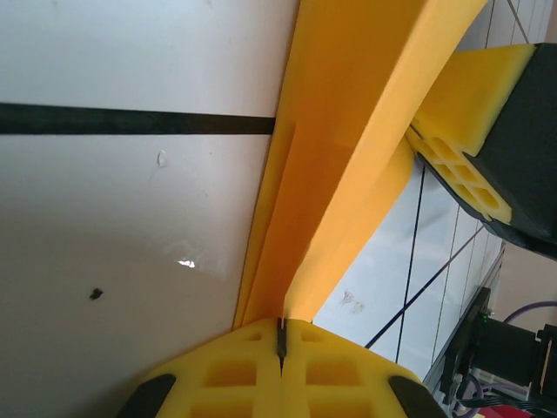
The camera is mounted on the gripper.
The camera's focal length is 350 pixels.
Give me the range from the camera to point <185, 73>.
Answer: 6.3 centimetres.
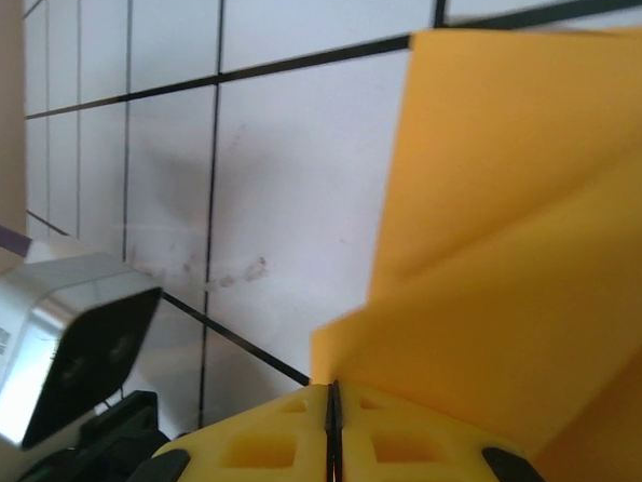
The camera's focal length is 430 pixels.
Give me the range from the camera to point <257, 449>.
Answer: 7.1 centimetres.
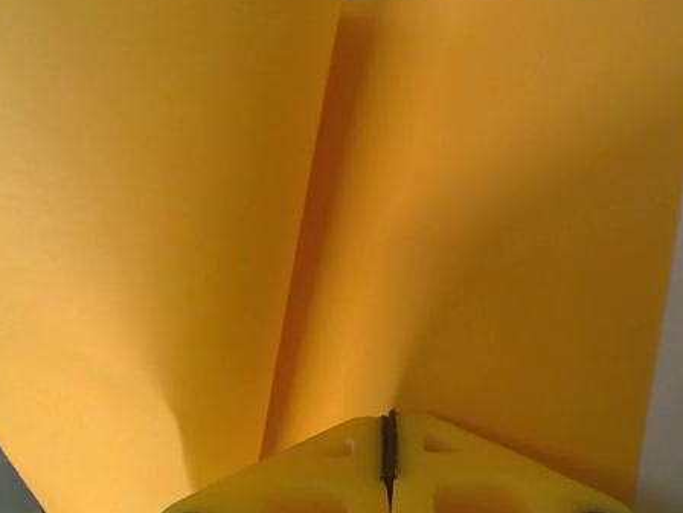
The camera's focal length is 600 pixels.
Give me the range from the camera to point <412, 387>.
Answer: 9.3 centimetres.
